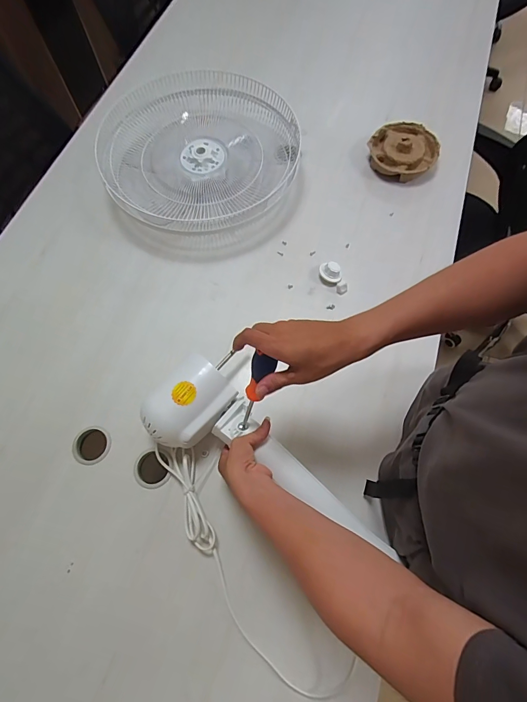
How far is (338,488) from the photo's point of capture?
62.6cm

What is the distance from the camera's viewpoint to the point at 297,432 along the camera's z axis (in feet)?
2.122

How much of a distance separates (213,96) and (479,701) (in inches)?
43.40

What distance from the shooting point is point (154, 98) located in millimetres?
864

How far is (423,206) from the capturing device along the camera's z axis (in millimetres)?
866

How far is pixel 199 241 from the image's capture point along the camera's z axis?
812 millimetres

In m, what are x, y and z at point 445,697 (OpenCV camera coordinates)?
(0.122, 0.233, 0.246)

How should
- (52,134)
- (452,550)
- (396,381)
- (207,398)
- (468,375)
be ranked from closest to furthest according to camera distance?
(452,550), (468,375), (207,398), (396,381), (52,134)

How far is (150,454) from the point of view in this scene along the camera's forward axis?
0.651m

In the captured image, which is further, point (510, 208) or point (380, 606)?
point (510, 208)

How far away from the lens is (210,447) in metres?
0.651

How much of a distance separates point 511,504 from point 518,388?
0.108 meters

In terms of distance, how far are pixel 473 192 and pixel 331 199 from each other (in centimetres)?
56.8

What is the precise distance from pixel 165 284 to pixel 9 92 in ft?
2.096

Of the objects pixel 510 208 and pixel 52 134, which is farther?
pixel 510 208

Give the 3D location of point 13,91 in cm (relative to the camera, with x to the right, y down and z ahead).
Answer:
(-60.6, -63.2, 88.8)

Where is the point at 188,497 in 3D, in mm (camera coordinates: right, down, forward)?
(-122, 239, 598)

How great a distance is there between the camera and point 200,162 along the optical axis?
0.817 metres

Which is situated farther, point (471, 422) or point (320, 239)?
point (320, 239)

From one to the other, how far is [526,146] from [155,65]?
1.362 m

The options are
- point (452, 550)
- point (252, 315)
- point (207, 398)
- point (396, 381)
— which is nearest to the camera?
point (452, 550)

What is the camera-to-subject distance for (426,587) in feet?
1.054
